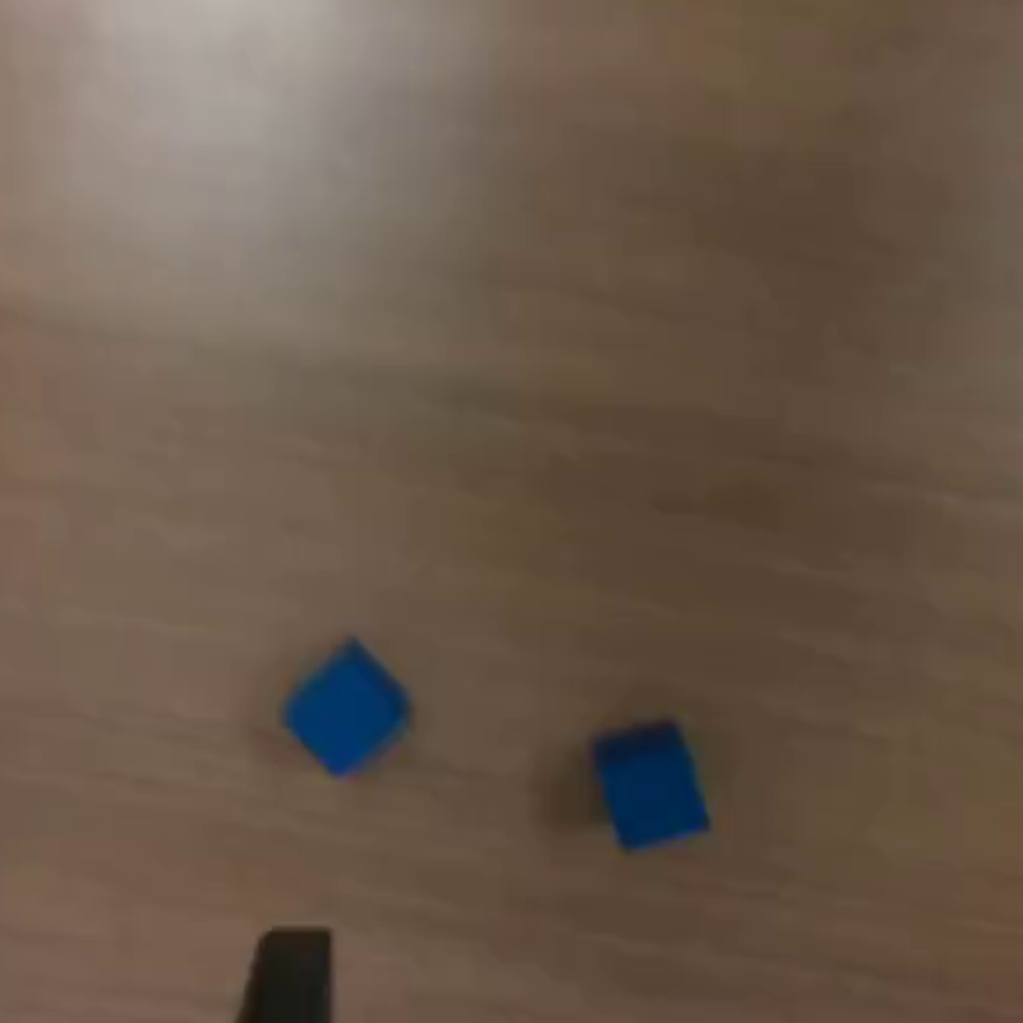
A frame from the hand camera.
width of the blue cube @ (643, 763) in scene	2.6cm
